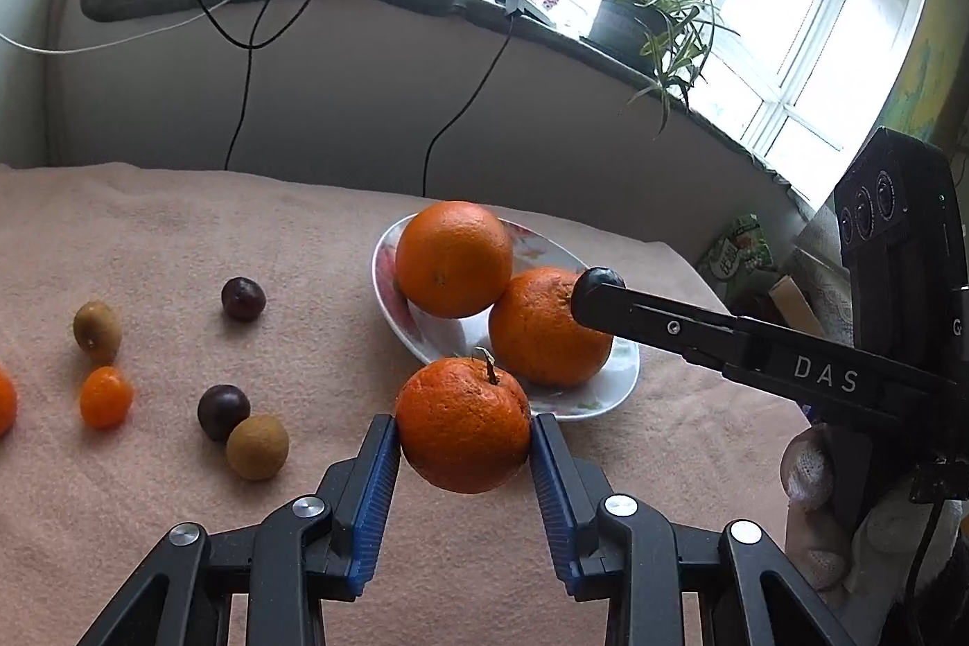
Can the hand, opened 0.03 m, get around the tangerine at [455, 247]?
no
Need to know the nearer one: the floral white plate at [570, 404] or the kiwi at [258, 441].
the kiwi
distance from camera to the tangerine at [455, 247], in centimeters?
20.7 cm
